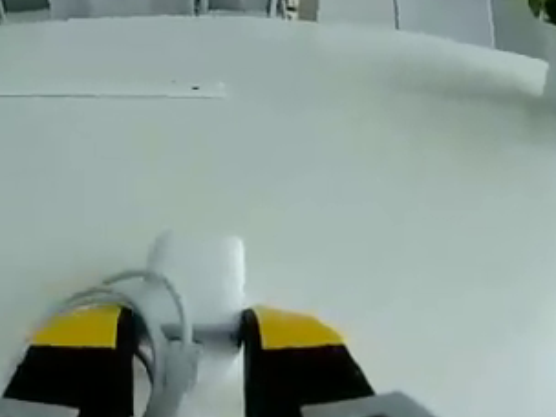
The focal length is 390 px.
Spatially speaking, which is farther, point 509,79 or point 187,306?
point 509,79

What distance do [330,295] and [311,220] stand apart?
5.7 centimetres

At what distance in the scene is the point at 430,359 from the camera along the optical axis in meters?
0.149

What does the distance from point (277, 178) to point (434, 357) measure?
15.2 centimetres

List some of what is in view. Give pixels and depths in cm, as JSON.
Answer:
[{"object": "small white charger", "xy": [202, 267], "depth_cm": 13.3}]

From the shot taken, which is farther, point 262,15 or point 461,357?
point 262,15

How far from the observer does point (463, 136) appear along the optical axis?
1.154ft

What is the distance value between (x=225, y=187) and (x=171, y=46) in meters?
0.413

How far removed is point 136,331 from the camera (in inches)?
4.15

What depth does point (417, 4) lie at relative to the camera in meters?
1.075

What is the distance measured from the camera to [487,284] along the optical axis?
0.187 metres

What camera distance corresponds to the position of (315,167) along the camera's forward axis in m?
0.272

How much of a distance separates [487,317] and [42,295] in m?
0.210

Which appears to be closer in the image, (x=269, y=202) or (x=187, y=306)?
(x=187, y=306)

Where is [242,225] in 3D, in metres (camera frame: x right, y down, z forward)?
(-0.019, 0.009, 0.209)

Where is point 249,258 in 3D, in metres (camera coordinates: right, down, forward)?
(-0.013, 0.025, 0.190)

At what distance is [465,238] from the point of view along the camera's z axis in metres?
0.219

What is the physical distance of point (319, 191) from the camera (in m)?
0.246
